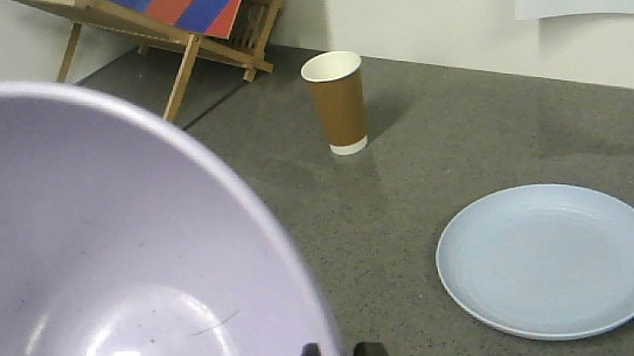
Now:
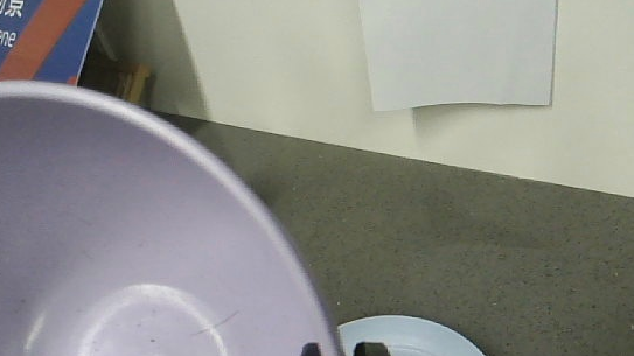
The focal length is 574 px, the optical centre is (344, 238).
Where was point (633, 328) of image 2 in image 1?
out of view
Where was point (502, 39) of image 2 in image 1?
out of view
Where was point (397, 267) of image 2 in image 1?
[532, 156]
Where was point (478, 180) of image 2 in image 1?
[598, 90]
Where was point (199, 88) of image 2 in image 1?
[324, 17]
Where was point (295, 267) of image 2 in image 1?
moved
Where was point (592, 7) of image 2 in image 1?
out of view
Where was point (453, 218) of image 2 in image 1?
[579, 119]
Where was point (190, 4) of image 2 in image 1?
out of view
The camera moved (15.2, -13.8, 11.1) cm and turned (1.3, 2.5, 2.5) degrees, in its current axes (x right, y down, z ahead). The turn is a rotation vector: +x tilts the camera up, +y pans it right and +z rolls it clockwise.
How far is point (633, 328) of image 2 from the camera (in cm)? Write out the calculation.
In image 1: out of view, so can't triangulate
Estimated depth: about 54.9 cm
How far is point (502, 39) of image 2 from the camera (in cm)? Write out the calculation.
In image 1: out of view, so can't triangulate
Estimated depth: about 63.5 cm
